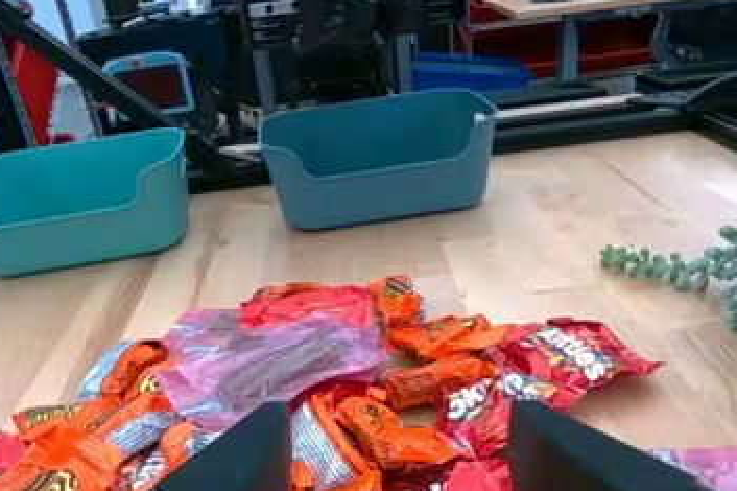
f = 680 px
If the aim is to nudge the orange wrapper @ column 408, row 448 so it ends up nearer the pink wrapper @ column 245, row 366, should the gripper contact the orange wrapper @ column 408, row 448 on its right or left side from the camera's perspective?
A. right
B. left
A. right
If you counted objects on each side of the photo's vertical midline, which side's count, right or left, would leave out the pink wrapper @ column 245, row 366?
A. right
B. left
A. right
